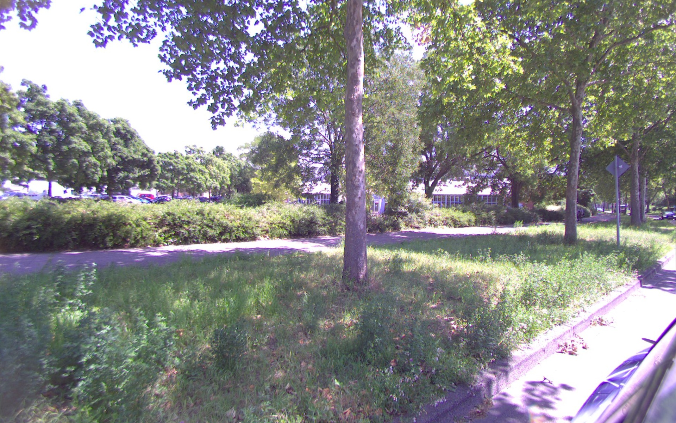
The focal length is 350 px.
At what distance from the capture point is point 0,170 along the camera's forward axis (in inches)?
1089

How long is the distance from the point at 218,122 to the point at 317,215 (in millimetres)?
7479

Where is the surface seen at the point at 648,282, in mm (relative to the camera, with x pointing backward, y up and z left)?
(-7260, -1501, -6531)

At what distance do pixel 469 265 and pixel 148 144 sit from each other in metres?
40.3

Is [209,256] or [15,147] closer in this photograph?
[209,256]

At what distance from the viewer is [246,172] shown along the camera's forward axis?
78.9 meters

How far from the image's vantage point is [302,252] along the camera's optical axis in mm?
9184

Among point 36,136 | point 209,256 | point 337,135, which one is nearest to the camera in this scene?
point 209,256

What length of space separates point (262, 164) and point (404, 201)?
415 inches

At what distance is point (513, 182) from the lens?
124 feet

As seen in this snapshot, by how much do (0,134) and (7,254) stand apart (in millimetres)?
18586

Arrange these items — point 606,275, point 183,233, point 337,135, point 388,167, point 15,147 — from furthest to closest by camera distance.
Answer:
1. point 15,147
2. point 337,135
3. point 388,167
4. point 183,233
5. point 606,275

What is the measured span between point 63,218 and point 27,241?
91 cm

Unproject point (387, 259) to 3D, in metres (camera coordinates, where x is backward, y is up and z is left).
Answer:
(-8.38, -1.21, -1.30)

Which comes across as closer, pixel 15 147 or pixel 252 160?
pixel 252 160

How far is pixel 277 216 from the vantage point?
13.4 m

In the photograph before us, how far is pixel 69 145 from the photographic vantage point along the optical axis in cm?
2726

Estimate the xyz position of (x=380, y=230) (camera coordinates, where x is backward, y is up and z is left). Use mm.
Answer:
(-17131, -1072, -2318)

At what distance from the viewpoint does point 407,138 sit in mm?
17442

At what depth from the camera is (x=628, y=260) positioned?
7.28 m

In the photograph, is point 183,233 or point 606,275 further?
point 183,233

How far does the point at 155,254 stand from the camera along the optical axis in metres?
8.91

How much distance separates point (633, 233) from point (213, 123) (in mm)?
19431
